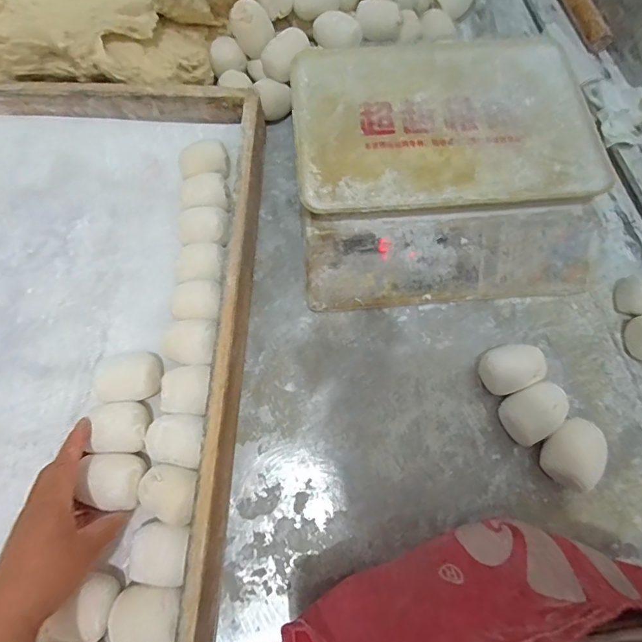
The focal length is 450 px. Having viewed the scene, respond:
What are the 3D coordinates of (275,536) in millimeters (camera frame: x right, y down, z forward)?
(-45, 209, 451)

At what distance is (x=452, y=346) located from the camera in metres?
0.513

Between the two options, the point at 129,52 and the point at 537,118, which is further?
the point at 129,52

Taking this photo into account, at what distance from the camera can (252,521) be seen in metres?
0.455

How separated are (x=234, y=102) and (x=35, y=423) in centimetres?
43.2

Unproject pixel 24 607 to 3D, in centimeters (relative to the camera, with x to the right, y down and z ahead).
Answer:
(-20.0, 19.3, 31.6)

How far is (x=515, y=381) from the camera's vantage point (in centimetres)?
45.8

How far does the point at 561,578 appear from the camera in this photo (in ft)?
1.129

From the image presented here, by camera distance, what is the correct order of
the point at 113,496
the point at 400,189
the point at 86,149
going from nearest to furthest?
1. the point at 113,496
2. the point at 400,189
3. the point at 86,149

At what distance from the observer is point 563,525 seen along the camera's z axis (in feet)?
1.487

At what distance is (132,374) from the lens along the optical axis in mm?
454

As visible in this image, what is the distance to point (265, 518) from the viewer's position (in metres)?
0.456

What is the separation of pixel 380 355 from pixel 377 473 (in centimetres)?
12.4

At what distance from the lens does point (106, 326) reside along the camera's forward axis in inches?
20.17

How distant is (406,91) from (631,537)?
1.740 ft

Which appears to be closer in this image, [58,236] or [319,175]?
[319,175]

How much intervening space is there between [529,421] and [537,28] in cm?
62.8

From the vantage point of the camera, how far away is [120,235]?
21.70 inches

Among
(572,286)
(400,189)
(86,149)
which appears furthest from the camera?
(86,149)

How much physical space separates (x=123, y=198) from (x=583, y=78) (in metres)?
0.666

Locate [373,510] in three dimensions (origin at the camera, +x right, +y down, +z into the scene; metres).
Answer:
(0.053, 0.188, 0.458)

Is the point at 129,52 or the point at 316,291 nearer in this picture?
the point at 316,291

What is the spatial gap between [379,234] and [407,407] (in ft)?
0.625
